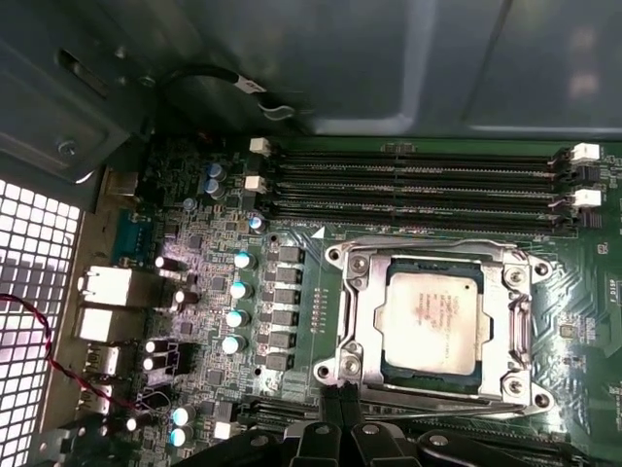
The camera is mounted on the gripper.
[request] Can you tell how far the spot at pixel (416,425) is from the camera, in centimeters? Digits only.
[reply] 16.7
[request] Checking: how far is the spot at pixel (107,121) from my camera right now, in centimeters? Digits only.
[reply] 15.6
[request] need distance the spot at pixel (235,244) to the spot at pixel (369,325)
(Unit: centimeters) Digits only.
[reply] 8.0
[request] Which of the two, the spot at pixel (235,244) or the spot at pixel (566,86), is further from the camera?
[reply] spot at pixel (235,244)
